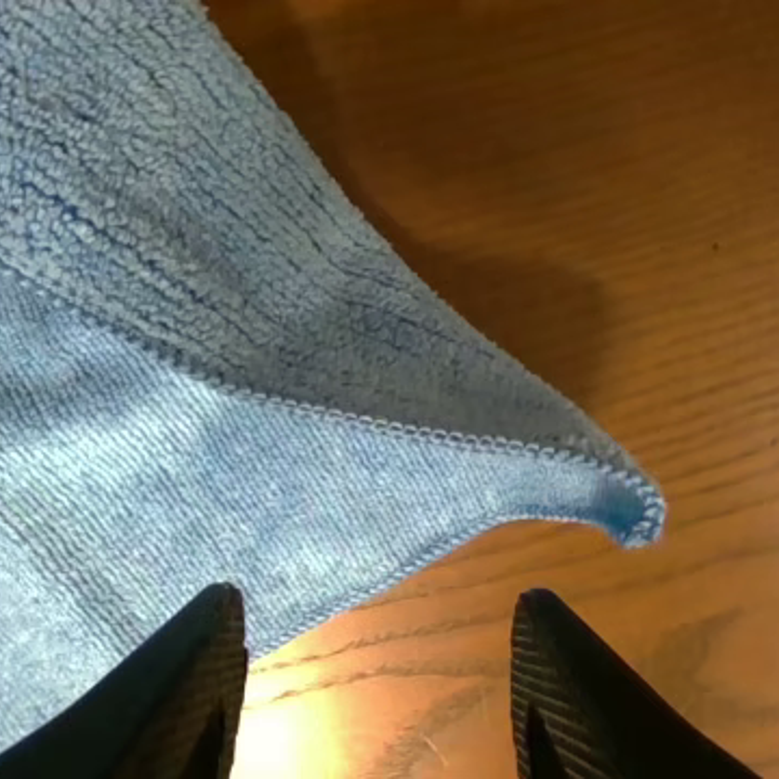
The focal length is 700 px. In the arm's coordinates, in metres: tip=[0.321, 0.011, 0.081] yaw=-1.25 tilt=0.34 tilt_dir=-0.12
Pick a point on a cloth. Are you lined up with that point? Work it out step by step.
Cloth: at (91, 386)
Spot straight below the gripper: (328, 484)
Error right in the picture: about -0.055 m
Error up in the picture: about 0.027 m
Picture right, in the arm's axes = (cos(yaw), sin(yaw)) = (cos(-1.25), sin(-1.25)) = (0.315, -0.949)
Picture up, in the arm's axes = (-sin(yaw), cos(yaw)) = (0.949, 0.315)
Move = error right * picture right + error up * picture up = -0.055 * (0.315, -0.949) + 0.027 * (0.949, 0.315) = (0.008, 0.061) m
New position = tip + move = (0.321, 0.011) + (0.008, 0.061) = (0.329, 0.072) m
Length of the move = sqrt(0.008^2 + 0.061^2) = 0.062 m
Lined up (within 0.02 m)? 0.062 >= 0.02, so no
